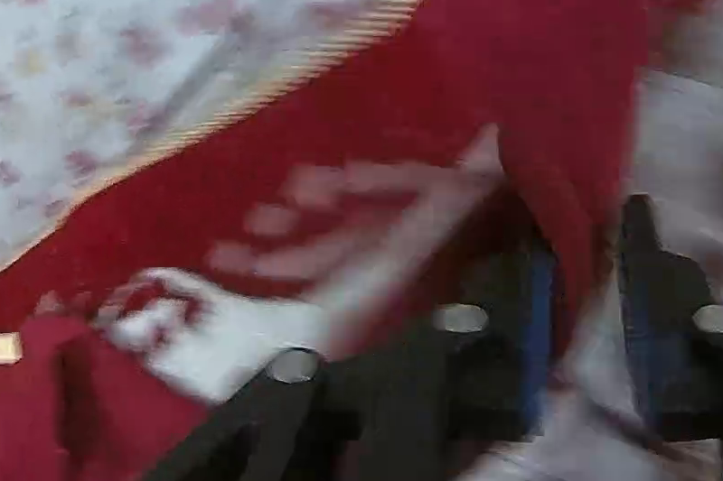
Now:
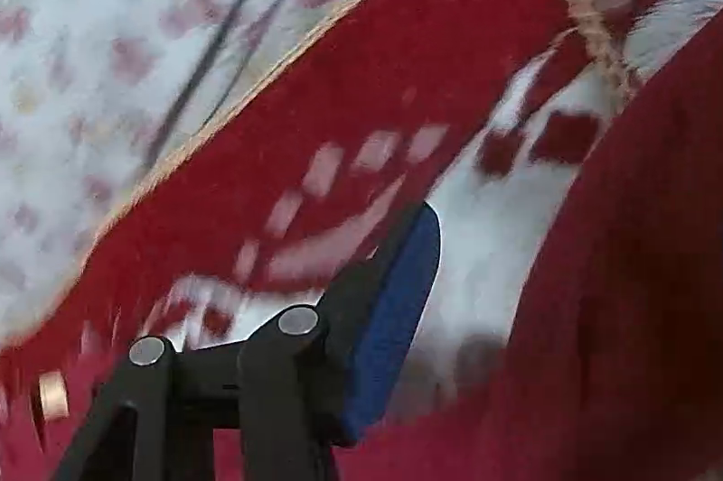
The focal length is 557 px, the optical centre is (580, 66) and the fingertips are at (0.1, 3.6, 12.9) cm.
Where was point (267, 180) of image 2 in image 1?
[254, 186]
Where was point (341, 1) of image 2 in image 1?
[352, 32]
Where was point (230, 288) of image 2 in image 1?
[206, 279]
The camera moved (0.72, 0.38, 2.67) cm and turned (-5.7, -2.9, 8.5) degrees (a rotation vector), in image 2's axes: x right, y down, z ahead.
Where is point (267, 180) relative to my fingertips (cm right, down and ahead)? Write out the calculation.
In image 1: (254, 186)
Lens distortion: large, but it has little effect on this depth
Corrected for the turn = (254, 186) rotated by (5.7, 2.9, -8.5) degrees = (313, 169)
Disparity in x = 313 - 267 = 46 px
Pixels from centre = 313 - 580 = -267 px
Depth = (focal length * move right - pixels from centre * move ahead) / disparity = (557 * 0.72 - (-267) * 2.67) / 46 = (401.04 - (-712.89)) / 46 = 1113.93 / 46 = 24.2 cm
Right of the camera: about -15.7 cm
Down from the camera: about 5.6 cm
Offset = (right, down, depth) - fingertips = (-15.7, 5.6, 24.2) - (0.1, 3.6, 12.9) = (-15.8, 2.0, 11.3) cm
Would the fingertips close on that exact spot? no
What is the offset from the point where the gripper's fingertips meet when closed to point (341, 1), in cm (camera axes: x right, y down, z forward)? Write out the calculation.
In image 1: (352, 32)
Lens distortion: large, but it has little effect on this depth
Corrected for the turn = (352, 32) rotated by (5.7, 2.9, -8.5) degrees = (376, 9)
Disparity in x = 376 - 341 = 35 px
Pixels from centre = 376 - 580 = -204 px
Depth = (focal length * move right - pixels from centre * move ahead) / disparity = (557 * 0.72 - (-204) * 2.67) / 35 = (401.04 - (-544.68)) / 35 = 945.72 / 35 = 27.0 cm
Right of the camera: about -12.5 cm
Down from the camera: about -3.4 cm
Offset = (right, down, depth) - fingertips = (-12.5, -3.4, 27.0) - (0.1, 3.6, 12.9) = (-12.6, -7.0, 14.1) cm
Would the fingertips close on that exact spot? no
